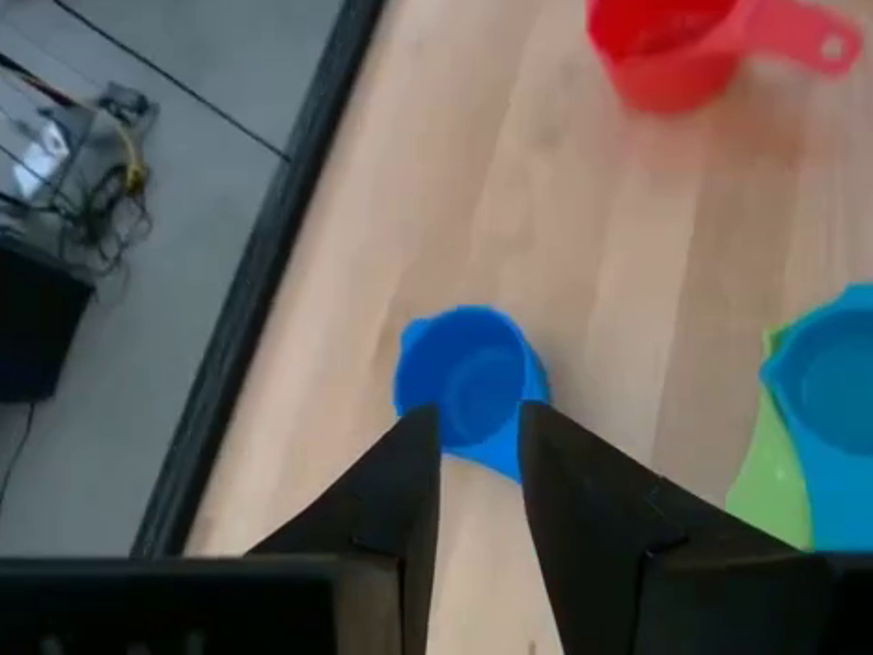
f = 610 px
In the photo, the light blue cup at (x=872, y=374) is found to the right of the gripper.
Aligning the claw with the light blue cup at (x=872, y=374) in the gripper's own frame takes 170 millimetres to the right and 47 millimetres down.
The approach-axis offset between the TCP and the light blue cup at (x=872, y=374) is 128 millimetres.
